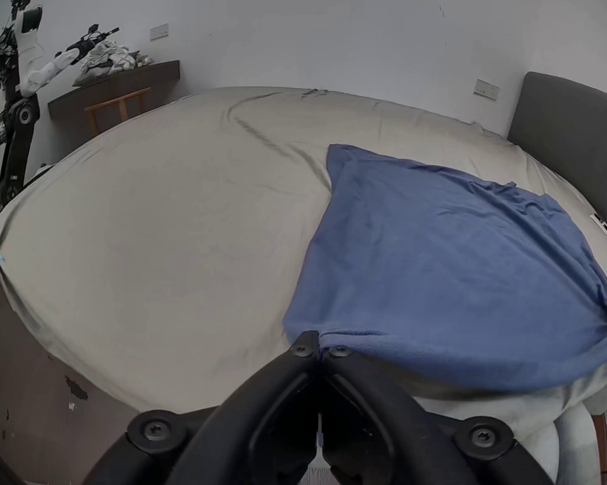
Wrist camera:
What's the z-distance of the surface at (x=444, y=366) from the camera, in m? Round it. around 0.16 m
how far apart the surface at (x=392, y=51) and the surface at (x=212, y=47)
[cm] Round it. around 110 cm
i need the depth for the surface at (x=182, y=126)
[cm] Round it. around 64 cm
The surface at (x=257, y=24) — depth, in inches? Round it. around 39 in
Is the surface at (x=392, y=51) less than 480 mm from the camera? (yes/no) no
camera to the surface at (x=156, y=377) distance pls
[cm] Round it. around 16 cm
